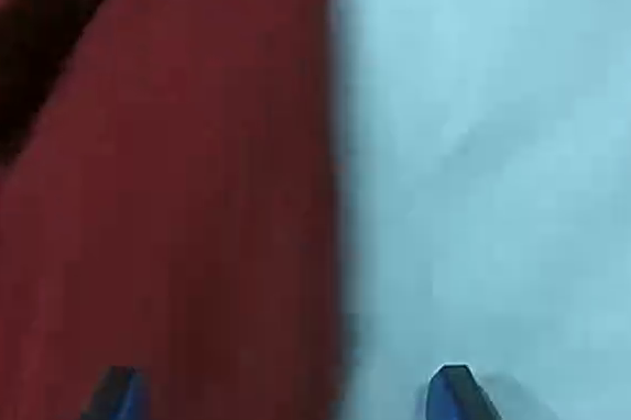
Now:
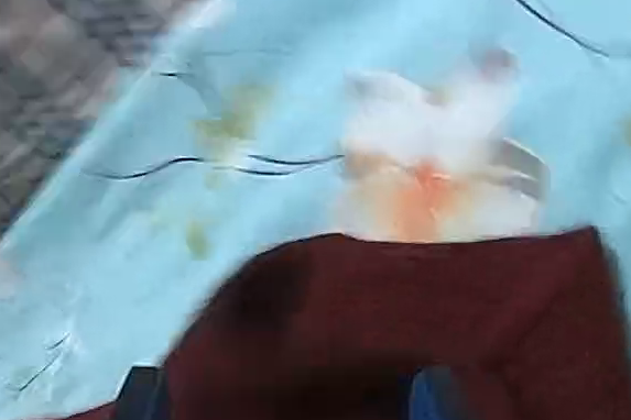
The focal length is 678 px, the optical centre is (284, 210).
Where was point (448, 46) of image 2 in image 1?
out of view
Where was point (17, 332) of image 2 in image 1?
out of view
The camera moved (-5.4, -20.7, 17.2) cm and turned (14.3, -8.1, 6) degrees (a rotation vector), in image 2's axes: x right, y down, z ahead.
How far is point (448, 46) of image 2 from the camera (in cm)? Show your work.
Same point in image 1: out of view, so can't triangulate
Depth by eye: about 23.3 cm
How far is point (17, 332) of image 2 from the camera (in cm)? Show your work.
Same point in image 1: out of view, so can't triangulate
Depth by eye: about 40.2 cm
